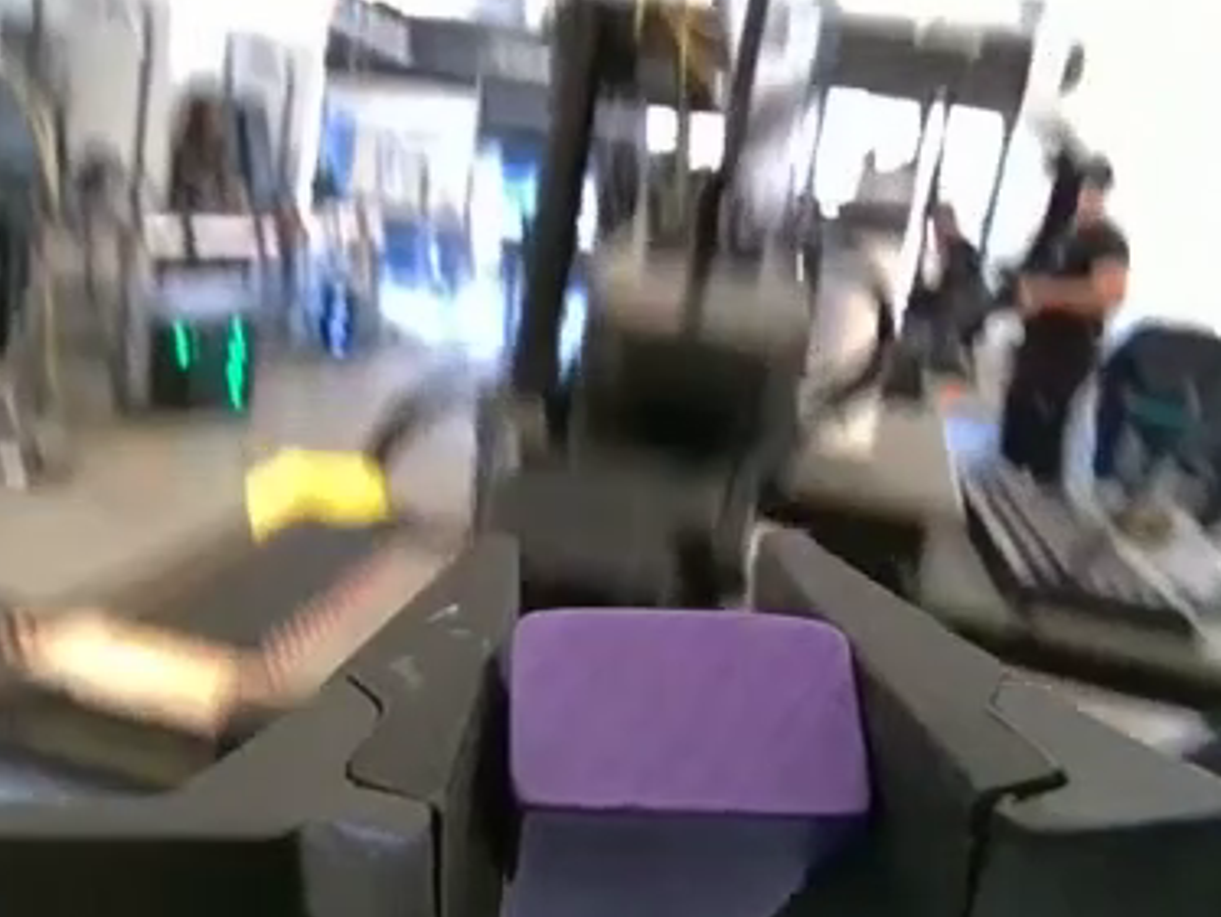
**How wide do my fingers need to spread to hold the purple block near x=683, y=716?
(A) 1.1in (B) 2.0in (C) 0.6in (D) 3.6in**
(C) 0.6in

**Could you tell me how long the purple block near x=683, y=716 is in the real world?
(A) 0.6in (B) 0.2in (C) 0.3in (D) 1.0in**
(D) 1.0in

